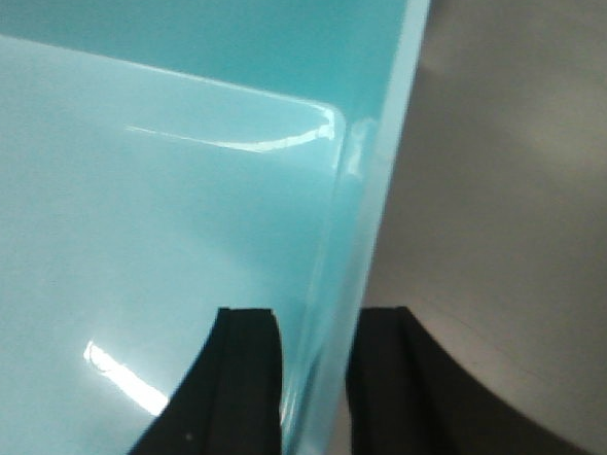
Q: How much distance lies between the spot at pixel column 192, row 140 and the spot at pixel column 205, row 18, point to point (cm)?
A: 4.7 cm
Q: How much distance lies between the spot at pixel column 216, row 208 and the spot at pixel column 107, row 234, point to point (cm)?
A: 4.2 cm
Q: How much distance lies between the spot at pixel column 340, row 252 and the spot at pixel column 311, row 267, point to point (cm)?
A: 3.0 cm
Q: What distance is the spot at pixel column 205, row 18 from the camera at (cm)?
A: 18.2 cm
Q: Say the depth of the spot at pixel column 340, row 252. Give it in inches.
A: 7.0 in
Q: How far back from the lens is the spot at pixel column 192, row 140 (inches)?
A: 8.0 in
